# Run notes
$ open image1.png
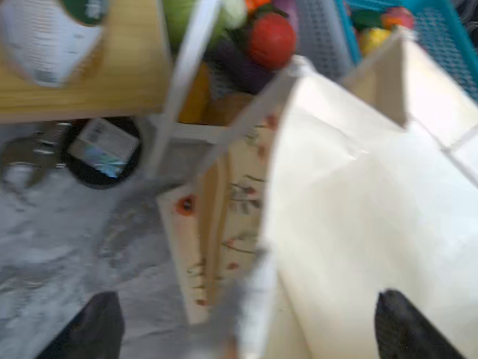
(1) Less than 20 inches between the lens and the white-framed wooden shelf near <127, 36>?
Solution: yes
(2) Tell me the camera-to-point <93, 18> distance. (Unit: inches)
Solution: 8.0 inches
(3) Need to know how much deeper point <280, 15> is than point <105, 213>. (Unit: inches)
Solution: 3.7 inches
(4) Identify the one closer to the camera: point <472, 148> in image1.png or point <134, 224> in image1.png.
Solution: point <472, 148> in image1.png
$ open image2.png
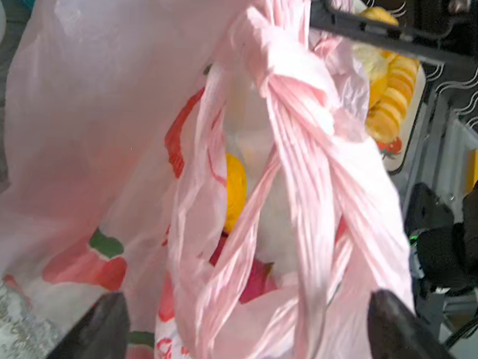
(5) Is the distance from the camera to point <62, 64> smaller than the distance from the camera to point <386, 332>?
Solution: no
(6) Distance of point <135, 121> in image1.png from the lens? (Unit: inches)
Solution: 16.8 inches
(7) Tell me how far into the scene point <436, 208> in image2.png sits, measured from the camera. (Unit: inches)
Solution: 20.3 inches
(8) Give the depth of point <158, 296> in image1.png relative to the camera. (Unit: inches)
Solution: 15.7 inches
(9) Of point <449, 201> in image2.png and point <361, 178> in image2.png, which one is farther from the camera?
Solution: point <449, 201> in image2.png
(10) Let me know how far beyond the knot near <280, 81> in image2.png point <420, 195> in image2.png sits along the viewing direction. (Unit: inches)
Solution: 16.0 inches
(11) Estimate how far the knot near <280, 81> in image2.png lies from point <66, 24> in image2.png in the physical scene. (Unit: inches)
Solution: 4.4 inches
